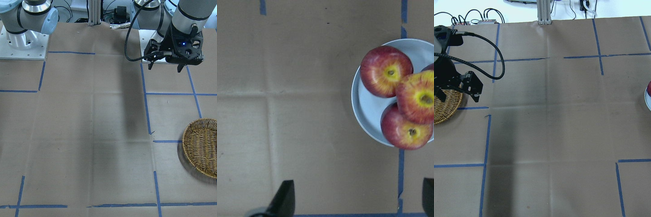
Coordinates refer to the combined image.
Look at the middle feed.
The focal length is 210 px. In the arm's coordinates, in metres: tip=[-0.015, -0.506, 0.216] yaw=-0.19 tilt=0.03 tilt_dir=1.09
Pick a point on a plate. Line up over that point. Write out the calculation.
Plate: at (365, 108)
Spot straight below the gripper: (348, 132)
Error right in the image ≈ 0.031 m
Error up in the image ≈ 0.044 m
Image right, in the arm's axes = (cos(yaw), sin(yaw)) = (cos(-0.19), sin(-0.19)) = (0.982, -0.189)
Image up, in the arm's axes = (-sin(yaw), cos(yaw)) = (0.189, 0.982)
Move = error right × image right + error up × image up = 0.031 × (0.982, -0.189) + 0.044 × (0.189, 0.982) = (0.039, 0.037) m
New position = tip + move = (-0.015, -0.506) + (0.039, 0.037) = (0.024, -0.469) m
Distance to move = √(0.039² + 0.037²) = 0.054 m
Lined up before moving (within 0.02 m)? 0.054 ≥ 0.02, so no
